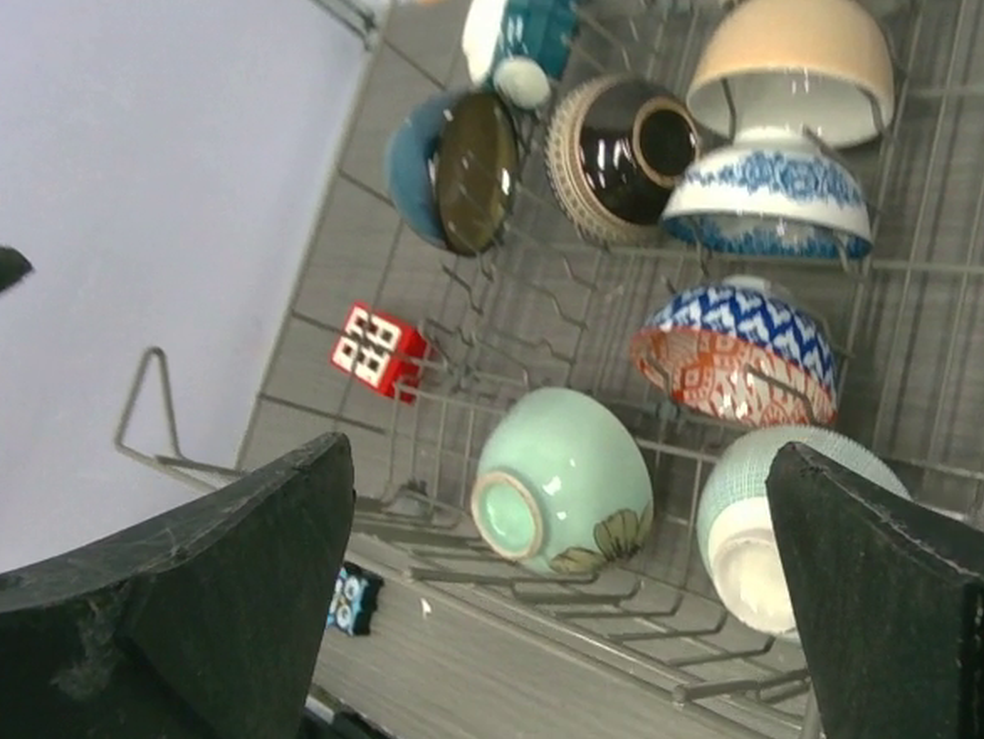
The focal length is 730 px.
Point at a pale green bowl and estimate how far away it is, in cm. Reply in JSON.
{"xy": [560, 497], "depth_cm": 40.0}
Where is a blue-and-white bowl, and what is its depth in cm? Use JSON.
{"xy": [768, 197], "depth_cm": 35.5}
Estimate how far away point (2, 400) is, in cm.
67.8
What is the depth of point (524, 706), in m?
0.51
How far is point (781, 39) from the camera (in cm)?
36.9
